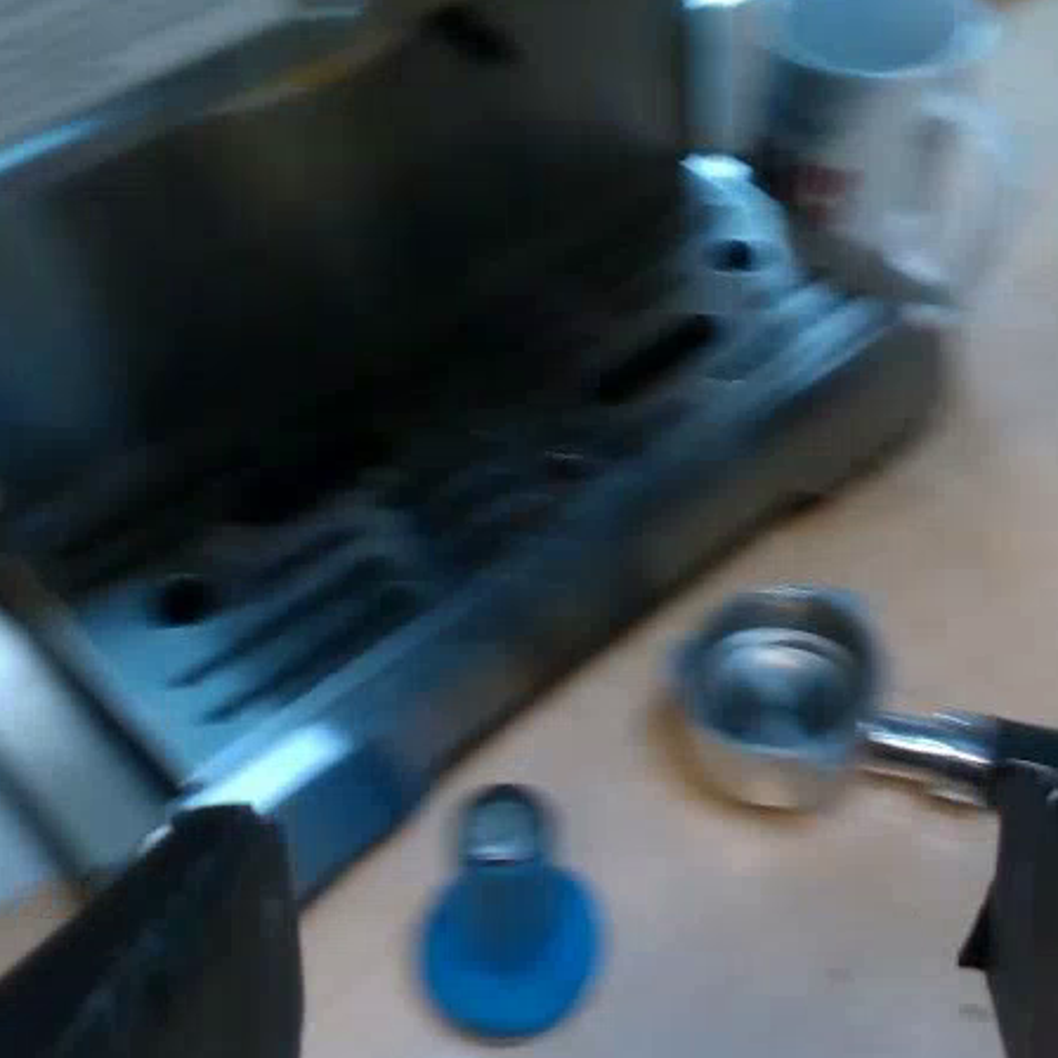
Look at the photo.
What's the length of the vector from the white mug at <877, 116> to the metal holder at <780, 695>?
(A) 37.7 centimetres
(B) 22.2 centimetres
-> (B) 22.2 centimetres
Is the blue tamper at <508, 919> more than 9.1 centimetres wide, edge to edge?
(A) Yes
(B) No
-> (B) No
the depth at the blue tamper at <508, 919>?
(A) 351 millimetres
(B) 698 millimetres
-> (A) 351 millimetres
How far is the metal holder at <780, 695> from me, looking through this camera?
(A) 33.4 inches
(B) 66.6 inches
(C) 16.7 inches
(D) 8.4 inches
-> (C) 16.7 inches
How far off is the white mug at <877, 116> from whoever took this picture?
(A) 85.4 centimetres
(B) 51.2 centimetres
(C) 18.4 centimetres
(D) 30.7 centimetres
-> (B) 51.2 centimetres
